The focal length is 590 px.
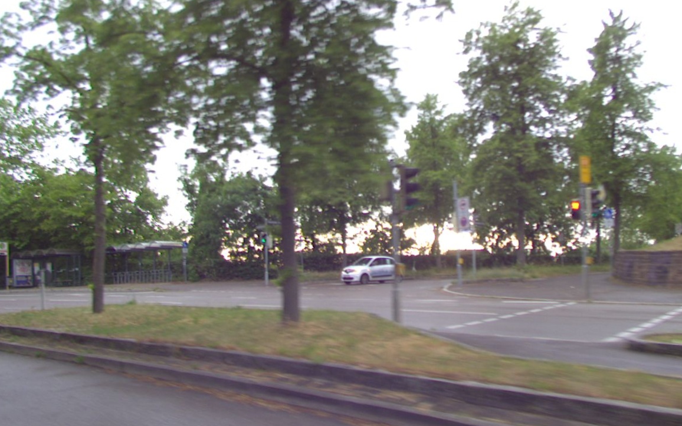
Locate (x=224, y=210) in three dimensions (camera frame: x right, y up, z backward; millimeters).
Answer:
(-7786, 166, -39913)

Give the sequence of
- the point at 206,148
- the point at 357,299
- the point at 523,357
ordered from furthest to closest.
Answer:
the point at 357,299
the point at 206,148
the point at 523,357

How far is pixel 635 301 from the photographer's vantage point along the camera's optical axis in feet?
52.5

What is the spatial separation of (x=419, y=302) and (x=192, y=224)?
2633 centimetres

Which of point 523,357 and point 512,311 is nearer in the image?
point 523,357

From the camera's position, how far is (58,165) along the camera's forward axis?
2019 inches

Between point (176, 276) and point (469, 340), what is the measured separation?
33660 millimetres

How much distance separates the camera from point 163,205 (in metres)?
48.3

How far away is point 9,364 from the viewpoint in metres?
10.2

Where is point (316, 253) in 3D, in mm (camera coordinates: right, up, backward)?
(-1791, -2926, -43546)

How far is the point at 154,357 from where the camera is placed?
27.3 ft

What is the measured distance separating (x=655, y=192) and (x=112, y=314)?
98.9 ft

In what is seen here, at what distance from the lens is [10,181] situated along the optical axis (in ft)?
151

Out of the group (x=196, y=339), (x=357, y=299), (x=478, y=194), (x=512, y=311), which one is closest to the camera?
(x=196, y=339)

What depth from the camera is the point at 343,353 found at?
7861mm

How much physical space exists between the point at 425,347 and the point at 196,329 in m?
5.05

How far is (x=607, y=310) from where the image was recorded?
14.8m

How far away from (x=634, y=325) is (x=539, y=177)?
59.9 feet

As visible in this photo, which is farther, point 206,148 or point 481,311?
point 481,311

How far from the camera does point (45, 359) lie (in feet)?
31.3

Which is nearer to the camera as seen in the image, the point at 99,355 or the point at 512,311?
the point at 99,355

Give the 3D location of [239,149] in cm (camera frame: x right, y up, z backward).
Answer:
(-176, 107, -1048)

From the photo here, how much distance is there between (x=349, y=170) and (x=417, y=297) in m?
16.1
